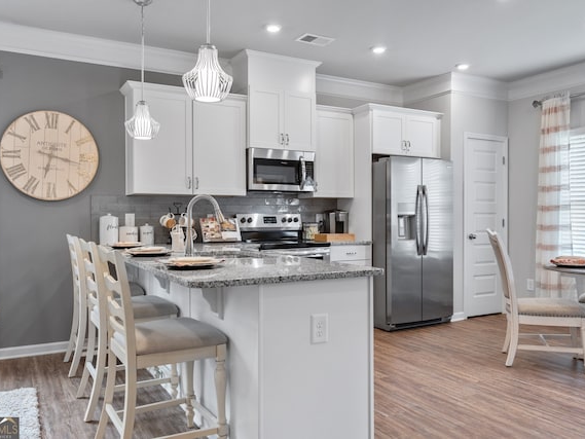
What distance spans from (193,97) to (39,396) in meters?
2.12

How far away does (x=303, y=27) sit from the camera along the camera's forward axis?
4092 millimetres

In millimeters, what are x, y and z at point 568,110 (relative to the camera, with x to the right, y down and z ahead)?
(2878, -1139, 5284)

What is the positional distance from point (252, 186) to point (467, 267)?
2.66m

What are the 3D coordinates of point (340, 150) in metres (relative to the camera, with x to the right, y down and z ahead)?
(0.51, -0.74, 5.35)

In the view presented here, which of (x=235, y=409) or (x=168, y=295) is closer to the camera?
(x=235, y=409)

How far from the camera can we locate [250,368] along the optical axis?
2030mm

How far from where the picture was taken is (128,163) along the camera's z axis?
14.4 feet

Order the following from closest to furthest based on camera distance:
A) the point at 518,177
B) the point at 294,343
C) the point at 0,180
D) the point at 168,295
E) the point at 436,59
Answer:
the point at 294,343 → the point at 168,295 → the point at 0,180 → the point at 436,59 → the point at 518,177

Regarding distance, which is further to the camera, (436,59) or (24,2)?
(436,59)

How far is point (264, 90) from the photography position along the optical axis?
15.5 feet

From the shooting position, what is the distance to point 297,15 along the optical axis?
3.86 m

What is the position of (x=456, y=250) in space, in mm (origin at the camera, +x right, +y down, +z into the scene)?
(1827, 343, 5596)

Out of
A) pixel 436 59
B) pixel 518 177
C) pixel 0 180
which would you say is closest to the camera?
pixel 0 180

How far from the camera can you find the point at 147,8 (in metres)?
3.64

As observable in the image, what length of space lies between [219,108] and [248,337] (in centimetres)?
296

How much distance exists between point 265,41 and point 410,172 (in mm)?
1938

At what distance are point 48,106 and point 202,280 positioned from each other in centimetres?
311

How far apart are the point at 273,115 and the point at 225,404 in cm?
311

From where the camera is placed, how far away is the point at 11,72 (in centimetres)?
402

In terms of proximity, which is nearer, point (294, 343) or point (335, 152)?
point (294, 343)

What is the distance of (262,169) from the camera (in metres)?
4.77

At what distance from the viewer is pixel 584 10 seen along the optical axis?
386 cm
